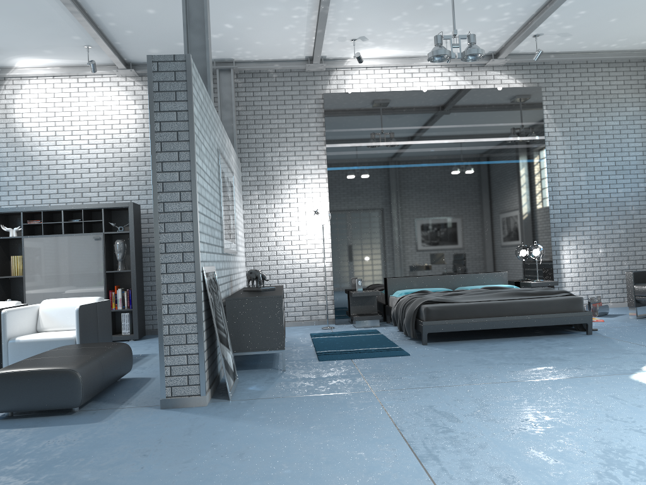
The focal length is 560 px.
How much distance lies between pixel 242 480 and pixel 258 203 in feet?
20.4

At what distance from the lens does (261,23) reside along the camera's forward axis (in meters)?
7.05

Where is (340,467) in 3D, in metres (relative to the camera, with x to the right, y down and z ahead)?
(0.08, 1.06, 2.64)

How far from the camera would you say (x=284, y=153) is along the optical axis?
8.54m

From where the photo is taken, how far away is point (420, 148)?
8.54 metres

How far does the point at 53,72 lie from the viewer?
8.12 metres

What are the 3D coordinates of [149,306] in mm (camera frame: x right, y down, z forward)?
(-2579, 954, 8331)

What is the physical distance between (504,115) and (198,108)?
582cm

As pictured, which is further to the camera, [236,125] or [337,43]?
[236,125]

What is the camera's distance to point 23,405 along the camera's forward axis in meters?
3.81

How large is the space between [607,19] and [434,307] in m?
4.72

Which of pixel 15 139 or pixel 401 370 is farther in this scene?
pixel 15 139

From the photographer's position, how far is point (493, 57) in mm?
8497

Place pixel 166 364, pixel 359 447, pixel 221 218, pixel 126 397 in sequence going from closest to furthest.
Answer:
1. pixel 359 447
2. pixel 166 364
3. pixel 126 397
4. pixel 221 218

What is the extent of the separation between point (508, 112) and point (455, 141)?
958mm

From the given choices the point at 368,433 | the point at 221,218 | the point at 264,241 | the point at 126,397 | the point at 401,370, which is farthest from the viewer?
the point at 264,241

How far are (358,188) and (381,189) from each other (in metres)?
0.36

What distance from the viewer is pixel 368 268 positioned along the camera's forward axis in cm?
842

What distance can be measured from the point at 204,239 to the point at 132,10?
376 centimetres

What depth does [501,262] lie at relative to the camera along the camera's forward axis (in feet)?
28.1

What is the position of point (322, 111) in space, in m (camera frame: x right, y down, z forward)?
(0.00, -2.01, 8.60)

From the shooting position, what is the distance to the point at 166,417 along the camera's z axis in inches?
145

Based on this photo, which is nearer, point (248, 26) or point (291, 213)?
point (248, 26)
